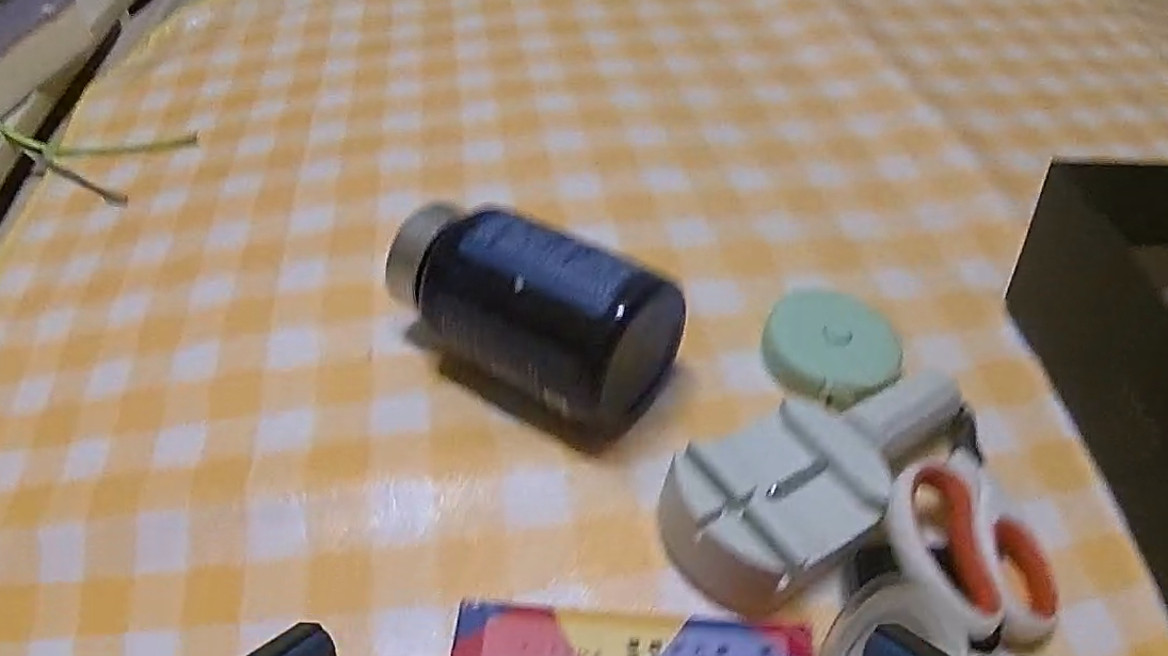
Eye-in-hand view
Toward the green twig: must the green round disc shift left or right in the frame?

left

is the dark blue bottle more than 9 cm across
Return a boolean.

false

Please state how far the green round disc at column 831, row 338 has to travel left/right, up/down and forward/back, in directions relative to the camera, to get to the box at column 1103, row 350. Give it in cm.

right 9.0, down 0.5 and back 3.7

Taking the dark blue bottle as the fixed target, in which direction, right or left, must the green twig travel within the frame?

right

The green twig is fixed. To meet it, should the dark blue bottle go farther from the camera or closer to the camera? Reply with one of those two words.

farther

Relative to the photo, should the green twig be pushed down or up so it arrives at the green round disc?

down

Considering only the image's vertical axis, to reach the green twig, which way does the dark blue bottle need to move?

up

